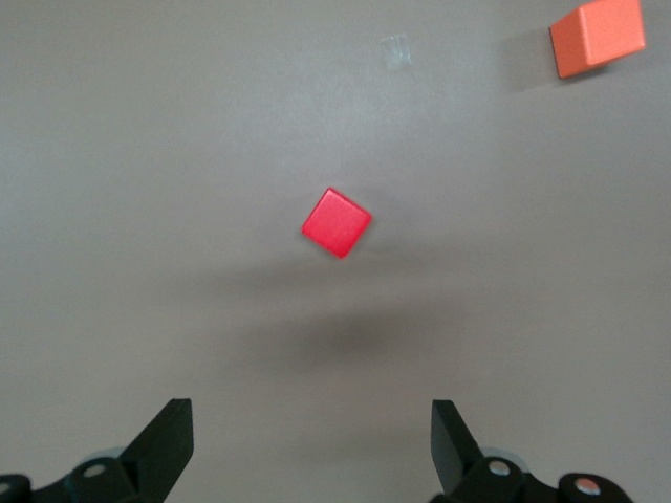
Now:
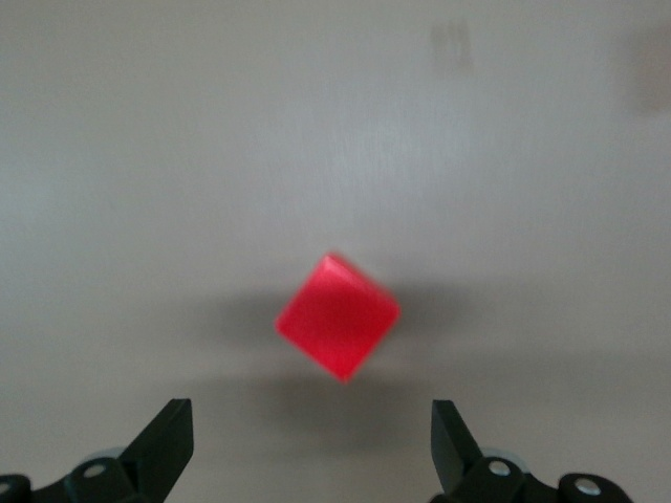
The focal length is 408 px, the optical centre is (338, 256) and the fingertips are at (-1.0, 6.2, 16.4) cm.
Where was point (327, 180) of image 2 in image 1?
[323, 143]
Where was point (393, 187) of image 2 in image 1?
[365, 145]
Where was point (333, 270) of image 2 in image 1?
[334, 197]
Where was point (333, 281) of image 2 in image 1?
[334, 202]
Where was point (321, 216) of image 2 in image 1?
[321, 166]
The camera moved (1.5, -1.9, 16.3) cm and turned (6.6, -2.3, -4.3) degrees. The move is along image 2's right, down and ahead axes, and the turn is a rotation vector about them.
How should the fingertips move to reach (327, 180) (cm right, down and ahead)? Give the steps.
In image 1: (323, 143)
Lens distortion: small, but there's too little parallax to triangulate reliably
Estimated depth ≈ 25.2 cm
Right of the camera = (x − centre x) × depth / focal length = (327 − 338) × 25.2 / 408 = -0.7 cm
Down from the camera = (y − centre y) × depth / focal length = (180 − 256) × 25.2 / 408 = -4.7 cm
Offset = (right, down, depth) − fingertips = (-0.7, -4.7, 25.2) − (-1.0, 6.2, 16.4) = (0.3, -10.9, 8.8) cm
Would the fingertips close on that exact spot? no
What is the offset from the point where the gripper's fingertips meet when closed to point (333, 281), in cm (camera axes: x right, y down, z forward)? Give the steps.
In image 1: (334, 202)
Lens distortion: small
Without the rotation = (334, 202) rotated by (-6.6, 2.3, 4.3) degrees = (353, 250)
Disparity in y = 250 − 281 = -31 px
Pixels from centre = 250 − 256 = -6 px
Depth = (focal length × move down − pixels from centre × move ahead) / disparity = (408 × (-1.9) − (-6) × 16.3) / (-31) = (-775.2 − (-97.8)) / (-31) = -677.4 / (-31) = 21.9 cm
Right of the camera = (x − centre x) × depth / focal length = (333 − 338) × 21.9 / 408 = -0.3 cm
Down from the camera = (y − centre y) × depth / focal length = (281 − 256) × 21.9 / 408 = 1.3 cm
Offset = (right, down, depth) − fingertips = (-0.3, 1.3, 21.9) − (-1.0, 6.2, 16.4) = (0.7, -4.9, 5.5) cm
Would the fingertips close on that exact spot? no
